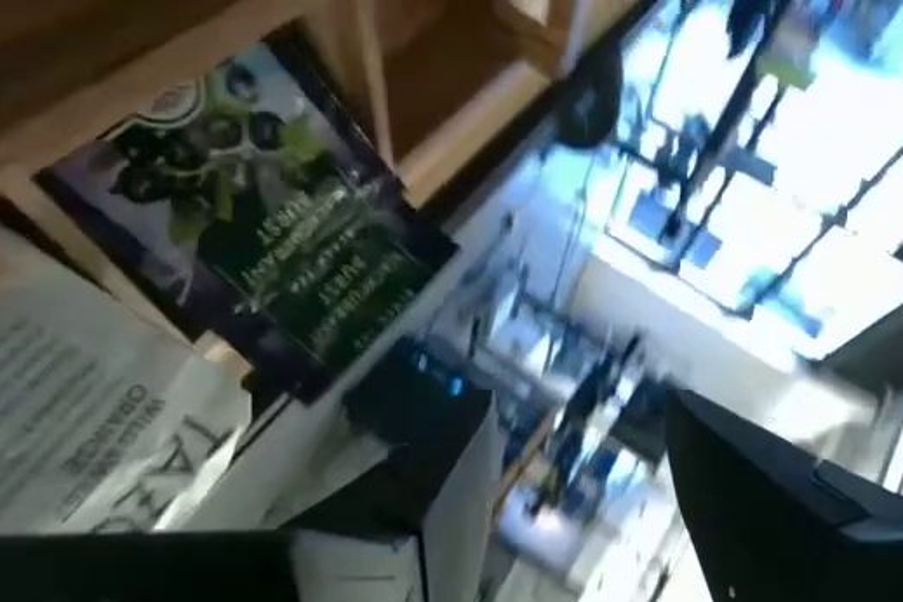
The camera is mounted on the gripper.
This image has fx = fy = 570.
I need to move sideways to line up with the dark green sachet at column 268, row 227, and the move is 76 mm left.
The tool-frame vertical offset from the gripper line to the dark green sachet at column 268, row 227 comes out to 28 mm up.
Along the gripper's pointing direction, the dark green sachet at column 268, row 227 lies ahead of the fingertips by 39 mm.
